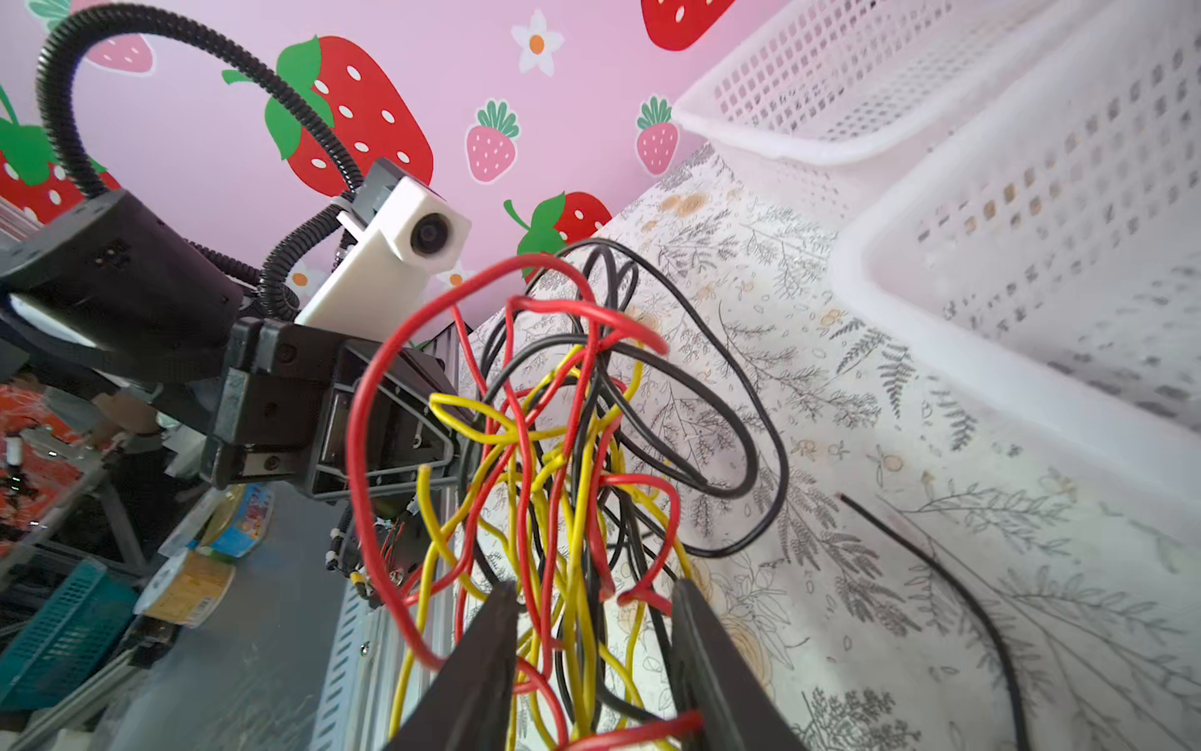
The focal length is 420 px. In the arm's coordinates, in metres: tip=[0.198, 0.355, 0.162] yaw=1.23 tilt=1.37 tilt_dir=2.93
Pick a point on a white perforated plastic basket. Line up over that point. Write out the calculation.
White perforated plastic basket: at (1023, 259)
Going straight down, the gripper lands at: (770, 738)
Offset right in the picture ≈ 0.181 m
Offset up in the picture ≈ 0.141 m
Picture right, in the arm's axes = (cos(yaw), sin(yaw)) = (cos(1.23), sin(1.23)) = (0.334, 0.942)
Picture up, in the arm's axes = (-sin(yaw), cos(yaw)) = (-0.942, 0.334)
Move = offset right × picture right + offset up × picture up = 0.181 × (0.334, 0.942) + 0.141 × (-0.942, 0.334) = (-0.072, 0.218) m
Target = tip + move = (0.198, 0.355) + (-0.072, 0.218) = (0.126, 0.573) m
Length of the move = √((-0.072)² + 0.218²) = 0.230 m
Lined up before moving (within 0.02 m)? 0.230 ≥ 0.02, so no
